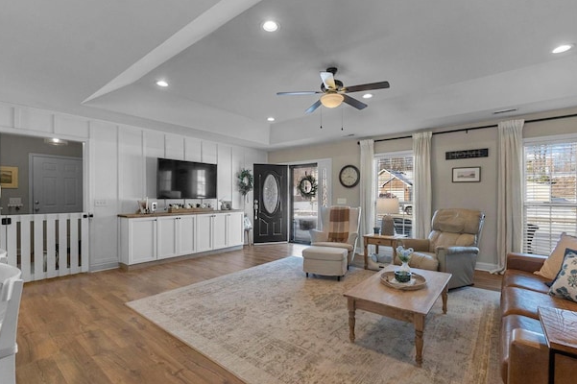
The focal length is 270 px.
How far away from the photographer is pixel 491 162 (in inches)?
173

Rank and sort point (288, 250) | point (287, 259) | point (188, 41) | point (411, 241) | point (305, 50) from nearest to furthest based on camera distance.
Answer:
point (188, 41)
point (305, 50)
point (411, 241)
point (287, 259)
point (288, 250)

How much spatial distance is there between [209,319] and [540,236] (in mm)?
4909

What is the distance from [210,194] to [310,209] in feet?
8.44

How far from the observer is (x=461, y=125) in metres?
4.66

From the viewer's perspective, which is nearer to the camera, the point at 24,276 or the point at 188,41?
the point at 188,41

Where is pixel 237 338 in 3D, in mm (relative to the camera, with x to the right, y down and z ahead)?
(-451, 1307, 2416)

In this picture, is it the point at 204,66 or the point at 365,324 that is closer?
the point at 365,324

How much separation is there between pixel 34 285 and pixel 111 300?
5.05 feet

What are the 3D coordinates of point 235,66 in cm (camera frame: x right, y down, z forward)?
(-63, -151, 325)

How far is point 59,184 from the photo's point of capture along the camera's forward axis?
611cm

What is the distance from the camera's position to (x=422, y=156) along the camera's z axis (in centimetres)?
495

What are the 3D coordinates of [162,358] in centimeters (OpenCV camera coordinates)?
(-99, 132, 215)

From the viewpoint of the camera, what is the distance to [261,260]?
5.27 meters

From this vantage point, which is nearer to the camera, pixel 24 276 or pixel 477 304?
pixel 477 304

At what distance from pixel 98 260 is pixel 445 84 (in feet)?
20.1

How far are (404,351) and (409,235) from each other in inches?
135

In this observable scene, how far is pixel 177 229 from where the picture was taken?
5.23 meters

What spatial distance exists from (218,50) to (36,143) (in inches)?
215

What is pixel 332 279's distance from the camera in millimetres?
4033

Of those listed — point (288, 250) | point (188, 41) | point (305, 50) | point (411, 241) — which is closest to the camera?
point (188, 41)

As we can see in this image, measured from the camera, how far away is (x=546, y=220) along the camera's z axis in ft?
13.2

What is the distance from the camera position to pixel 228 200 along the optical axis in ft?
22.1
